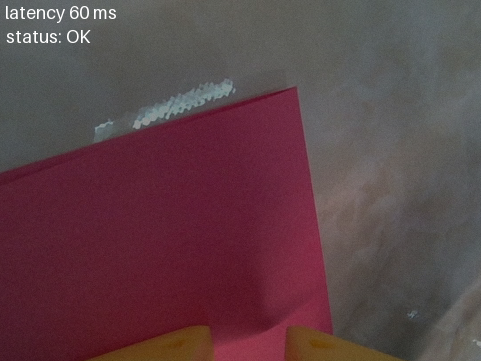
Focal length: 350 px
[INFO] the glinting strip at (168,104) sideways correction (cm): 1.7 to the left
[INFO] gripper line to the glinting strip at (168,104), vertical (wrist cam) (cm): 6.1 up
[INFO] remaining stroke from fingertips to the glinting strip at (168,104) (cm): 0.6
